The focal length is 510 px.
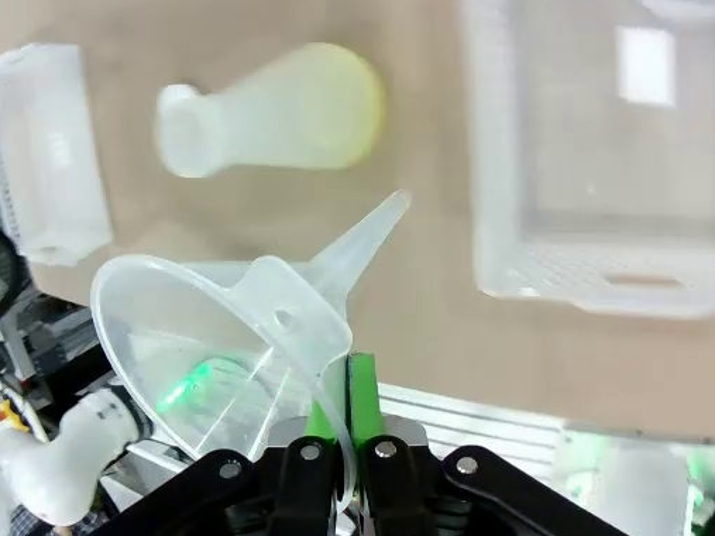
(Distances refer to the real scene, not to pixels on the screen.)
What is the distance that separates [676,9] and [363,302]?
14.19 inches

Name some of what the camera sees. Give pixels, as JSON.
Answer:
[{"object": "clear conical funnel", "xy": [206, 316]}]

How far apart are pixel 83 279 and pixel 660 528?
0.863 meters

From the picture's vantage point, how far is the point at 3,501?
0.587m

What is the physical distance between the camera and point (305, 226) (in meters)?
0.473

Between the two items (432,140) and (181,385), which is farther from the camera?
(432,140)

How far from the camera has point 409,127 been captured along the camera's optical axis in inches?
15.26

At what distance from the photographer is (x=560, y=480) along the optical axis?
59.5cm

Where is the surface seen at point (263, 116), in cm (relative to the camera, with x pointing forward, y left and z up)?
(29.5, 5.7, 9.2)

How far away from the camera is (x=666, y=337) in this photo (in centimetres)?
34.6

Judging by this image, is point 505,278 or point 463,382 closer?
point 505,278

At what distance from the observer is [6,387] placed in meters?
1.648

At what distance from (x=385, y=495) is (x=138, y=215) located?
582mm

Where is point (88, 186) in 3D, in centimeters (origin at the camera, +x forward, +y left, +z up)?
(60.6, 35.8, 10.7)

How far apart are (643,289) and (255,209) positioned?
0.358 meters

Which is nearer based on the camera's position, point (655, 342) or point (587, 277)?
point (587, 277)

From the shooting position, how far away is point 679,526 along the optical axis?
439 millimetres

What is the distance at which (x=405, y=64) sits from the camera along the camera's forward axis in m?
0.368
